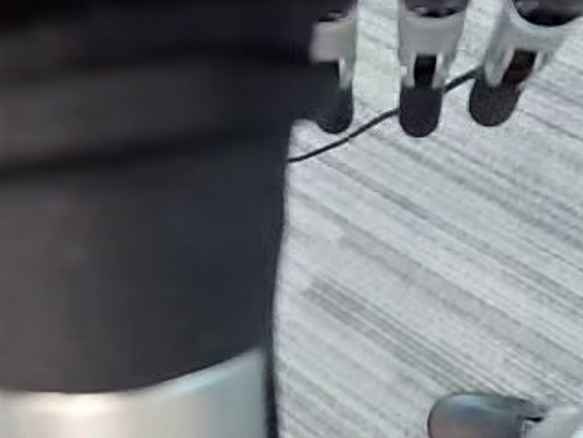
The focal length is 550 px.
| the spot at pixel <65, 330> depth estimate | 7.9 cm. |
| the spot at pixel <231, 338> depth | 6.1 cm. |
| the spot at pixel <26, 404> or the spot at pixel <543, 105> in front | The spot at pixel <26, 404>. |
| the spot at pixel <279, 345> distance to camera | 61.9 cm. |
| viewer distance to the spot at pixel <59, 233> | 7.4 cm. |
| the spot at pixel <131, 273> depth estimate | 7.5 cm. |
